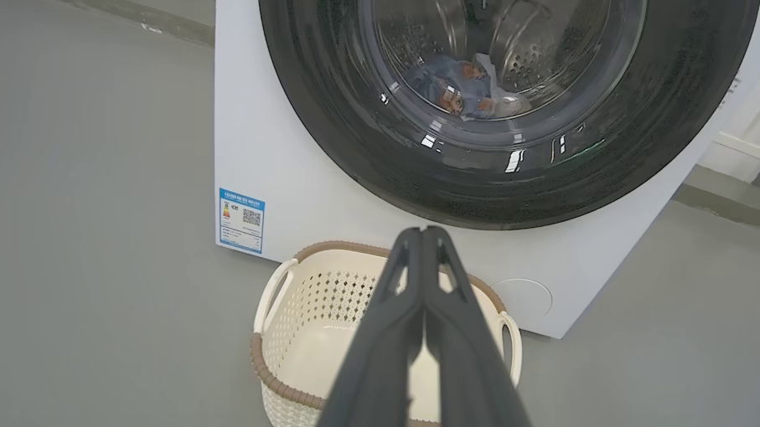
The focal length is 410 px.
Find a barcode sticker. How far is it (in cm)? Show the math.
Pixel: (240, 210)
Endpoints: (220, 218), (263, 224)
Span in pixels = sqrt((263 - 220)**2 + (224 - 218)**2) = 43 px
Actual span ~ 6.5 cm
Distance from the camera = focal length * actual span / span in pixels = 410 * 6.5 / 43 = 62.0 cm
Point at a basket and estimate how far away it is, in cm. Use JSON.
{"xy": [307, 319], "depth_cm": 55.9}
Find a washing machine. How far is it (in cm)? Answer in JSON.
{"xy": [489, 28], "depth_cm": 48.6}
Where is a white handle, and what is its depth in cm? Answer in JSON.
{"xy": [288, 264], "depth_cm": 47.8}
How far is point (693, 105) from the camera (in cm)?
40.0
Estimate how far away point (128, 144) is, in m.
0.770
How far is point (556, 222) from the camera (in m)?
0.487
